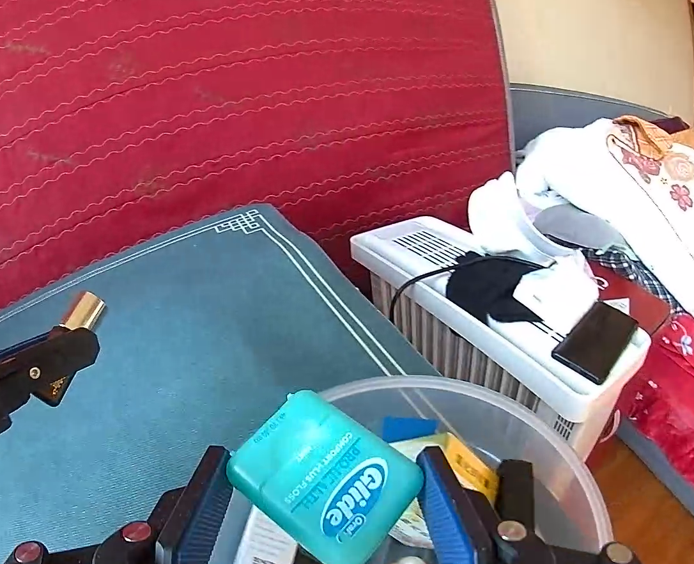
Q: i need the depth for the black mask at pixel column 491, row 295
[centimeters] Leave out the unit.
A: 52.8
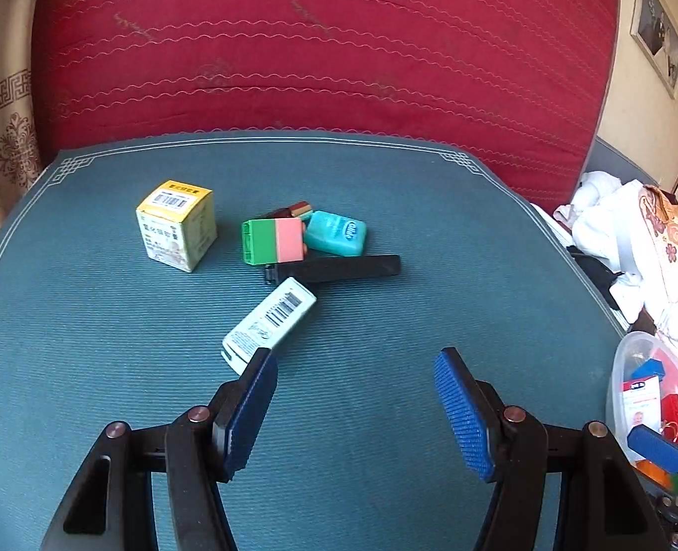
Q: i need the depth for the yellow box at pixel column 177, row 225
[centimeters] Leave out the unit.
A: 18.4
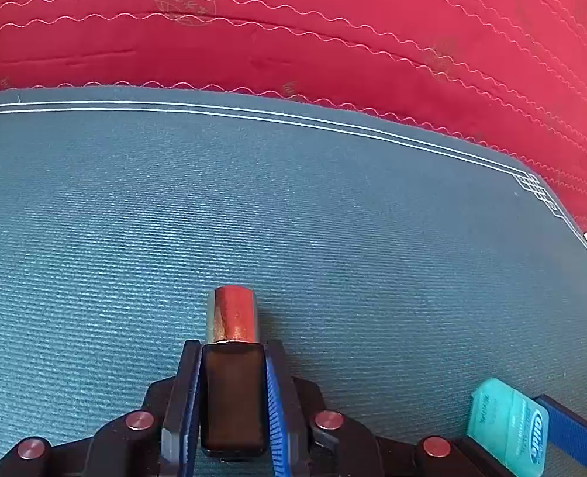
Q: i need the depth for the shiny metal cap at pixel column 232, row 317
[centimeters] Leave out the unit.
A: 11.3
